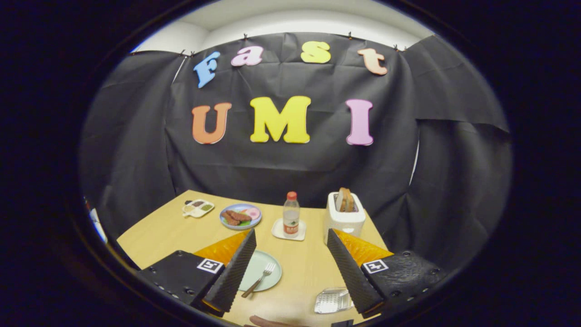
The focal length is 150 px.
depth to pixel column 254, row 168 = 86.5 cm
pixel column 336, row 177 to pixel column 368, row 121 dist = 43.2 cm
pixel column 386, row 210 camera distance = 83.0 cm
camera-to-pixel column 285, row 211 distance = 48.9 cm
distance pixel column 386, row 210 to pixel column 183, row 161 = 152.7 cm
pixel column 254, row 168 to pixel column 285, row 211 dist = 46.3 cm
